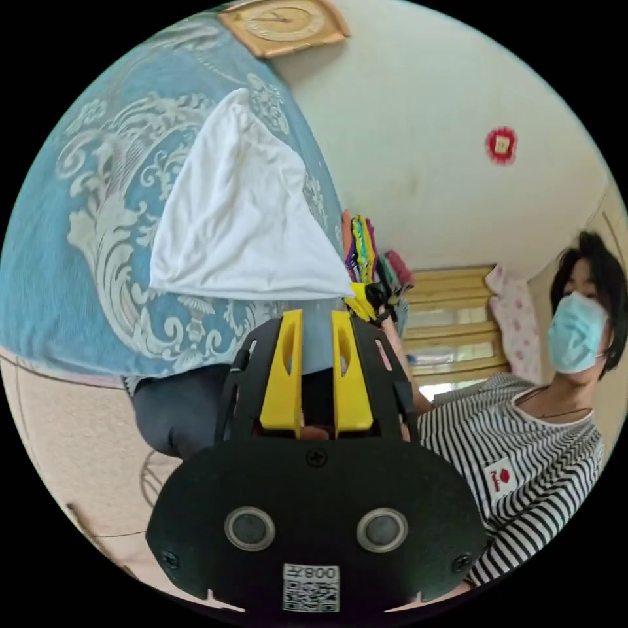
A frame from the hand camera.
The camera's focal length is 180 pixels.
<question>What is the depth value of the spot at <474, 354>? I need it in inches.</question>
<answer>Roughly 75.3 inches.</answer>
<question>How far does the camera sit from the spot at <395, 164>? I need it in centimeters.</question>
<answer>Roughly 97.2 centimeters.</answer>
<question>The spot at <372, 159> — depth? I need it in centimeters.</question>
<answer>Roughly 96.5 centimeters.</answer>
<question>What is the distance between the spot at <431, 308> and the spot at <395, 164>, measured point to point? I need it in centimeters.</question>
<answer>Roughly 188.4 centimeters.</answer>
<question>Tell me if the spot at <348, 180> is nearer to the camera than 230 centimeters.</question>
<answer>Yes.</answer>
